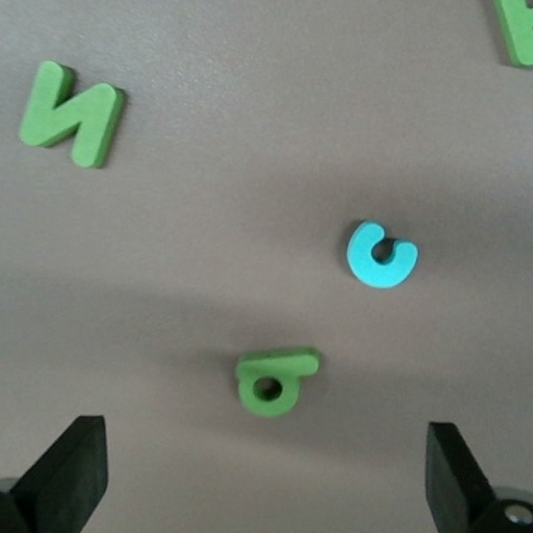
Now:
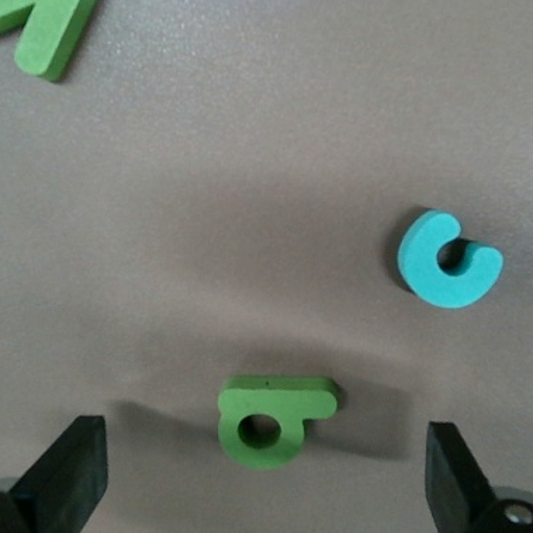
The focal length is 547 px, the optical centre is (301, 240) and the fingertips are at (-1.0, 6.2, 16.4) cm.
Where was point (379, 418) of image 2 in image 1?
[351, 370]
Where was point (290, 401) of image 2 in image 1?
[286, 365]
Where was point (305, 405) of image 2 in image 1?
[297, 367]
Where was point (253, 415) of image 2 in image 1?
[262, 378]
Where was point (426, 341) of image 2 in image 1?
[375, 312]
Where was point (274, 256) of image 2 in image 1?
[262, 266]
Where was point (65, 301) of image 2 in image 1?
[122, 315]
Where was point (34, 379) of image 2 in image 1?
[108, 370]
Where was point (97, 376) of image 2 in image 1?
[152, 361]
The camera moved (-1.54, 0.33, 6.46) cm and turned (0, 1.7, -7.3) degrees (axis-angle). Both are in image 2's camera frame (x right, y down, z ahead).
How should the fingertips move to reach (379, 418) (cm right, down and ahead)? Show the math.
In image 1: (351, 370)
Lens distortion: small
With the camera's turn undone = (351, 370) rotated by (0, -1.7, 7.3) degrees = (318, 374)
Parallax in x = 318 - 379 = -61 px
Pixels from centre = 318 - 301 = 17 px
Depth = (focal length × move right - pixels from centre × move ahead) / parallax = (547 × (-1.54) - 17 × 6.46) / (-61) = (-842.38 - 109.82) / (-61) = -952.2 / (-61) = 15.6 cm
Right of the camera = (x - centre x) × depth / focal length = (379 - 301) × 15.6 / 547 = 2.2 cm
Down from the camera = (y - centre y) × depth / focal length = (418 - 240) × 15.6 / 547 = 5.1 cm
Offset = (right, down, depth) - fingertips = (2.2, 5.1, 15.6) - (-1.0, 6.2, 16.4) = (3.2, -1.1, -0.8) cm
Would the fingertips close on that exact spot? maybe
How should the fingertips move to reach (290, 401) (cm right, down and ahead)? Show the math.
In image 1: (286, 365)
Lens distortion: small
With the camera's turn undone = (286, 365) rotated by (0, -1.7, 7.3) degrees = (254, 361)
Parallax in y = 361 - 401 = -40 px
Pixels from centre = 361 - 240 = 121 px
Depth = (focal length × move down - pixels from centre × move ahead) / parallax = (547 × 0.33 - 121 × 6.46) / (-40) = (180.51 - 781.66) / (-40) = -601.15 / (-40) = 15.0 cm
Right of the camera = (x - centre x) × depth / focal length = (290 - 301) × 15.0 / 547 = -0.3 cm
Down from the camera = (y - centre y) × depth / focal length = (401 - 240) × 15.0 / 547 = 4.4 cm
Offset = (right, down, depth) - fingertips = (-0.3, 4.4, 15.0) - (-1.0, 6.2, 16.4) = (0.7, -1.8, -1.4) cm
Would the fingertips close on that exact spot? no
